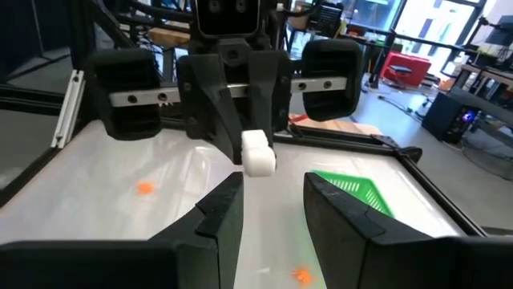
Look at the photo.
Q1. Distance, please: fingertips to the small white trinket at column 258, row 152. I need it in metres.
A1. 0.02 m

